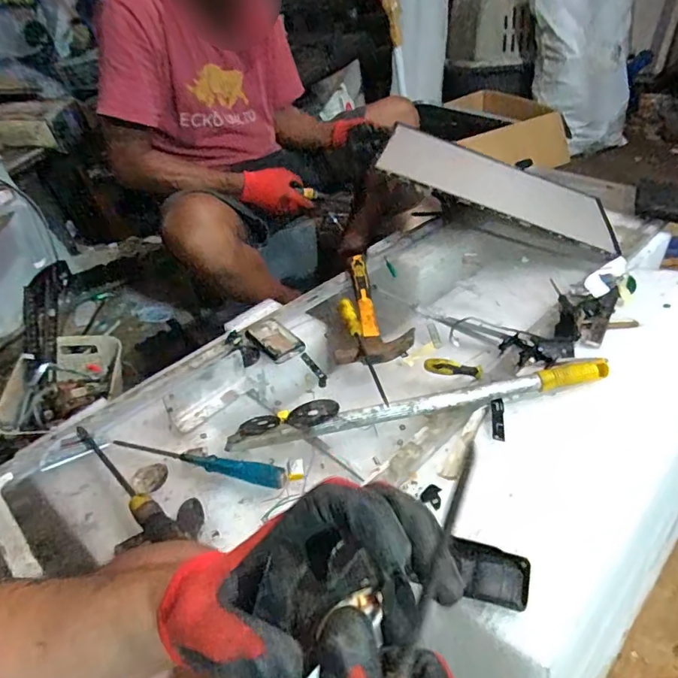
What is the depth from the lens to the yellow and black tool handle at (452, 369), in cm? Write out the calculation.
Edges: (423, 365), (481, 370)
Real size parallel to the image plane ~ 8.7 cm
Size in pixels = sqrt((481 - 423)**2 + (370 - 365)**2) = 58 px
Focal length ~ 500 px
Depth = focal length * real size / size in pixels = 500 * 8.7 / 58 = 75.0 cm
